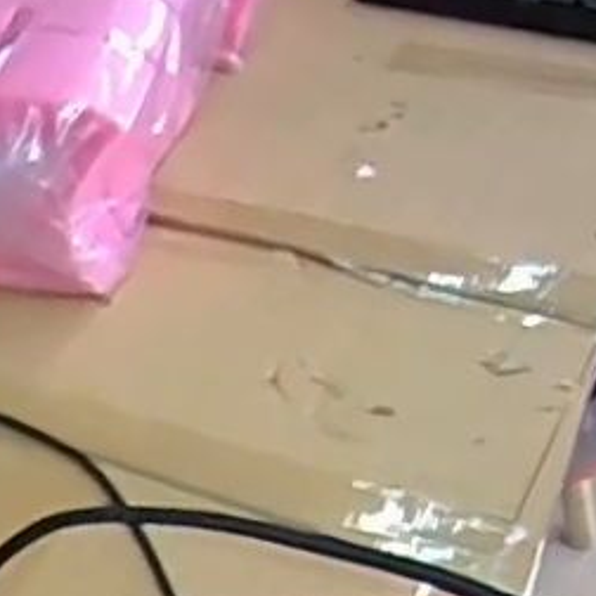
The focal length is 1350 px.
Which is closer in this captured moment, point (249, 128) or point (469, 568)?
point (469, 568)

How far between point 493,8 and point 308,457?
69.0 centimetres

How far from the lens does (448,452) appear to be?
756 mm

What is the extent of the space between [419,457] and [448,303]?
6.43 inches

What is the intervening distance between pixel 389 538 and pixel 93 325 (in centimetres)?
24.8

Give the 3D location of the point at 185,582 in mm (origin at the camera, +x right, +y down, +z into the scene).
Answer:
(-57, 144, 681)

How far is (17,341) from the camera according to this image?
0.82 metres

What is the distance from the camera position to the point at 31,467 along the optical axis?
73.1cm

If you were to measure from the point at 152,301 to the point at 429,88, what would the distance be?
1.278 ft

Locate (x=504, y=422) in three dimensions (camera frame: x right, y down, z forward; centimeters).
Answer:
(11.9, 7.2, 78.1)

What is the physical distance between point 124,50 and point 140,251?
142mm

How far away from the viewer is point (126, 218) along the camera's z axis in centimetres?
91.5

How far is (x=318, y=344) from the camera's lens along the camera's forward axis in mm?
829

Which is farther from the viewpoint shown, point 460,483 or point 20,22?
point 20,22

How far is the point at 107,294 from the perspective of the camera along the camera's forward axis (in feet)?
2.82

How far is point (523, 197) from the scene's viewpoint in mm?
1046

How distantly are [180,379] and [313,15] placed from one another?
1.878ft

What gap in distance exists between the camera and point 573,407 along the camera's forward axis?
785 millimetres

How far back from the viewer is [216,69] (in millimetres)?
1189

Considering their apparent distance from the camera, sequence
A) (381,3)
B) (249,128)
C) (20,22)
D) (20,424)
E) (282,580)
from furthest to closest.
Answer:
(381,3) > (249,128) > (20,22) > (20,424) > (282,580)

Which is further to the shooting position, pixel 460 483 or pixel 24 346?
pixel 24 346

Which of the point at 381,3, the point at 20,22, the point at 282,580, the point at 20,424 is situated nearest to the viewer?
the point at 282,580

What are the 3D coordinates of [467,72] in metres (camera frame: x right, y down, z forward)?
(0.146, -0.195, 1.169)
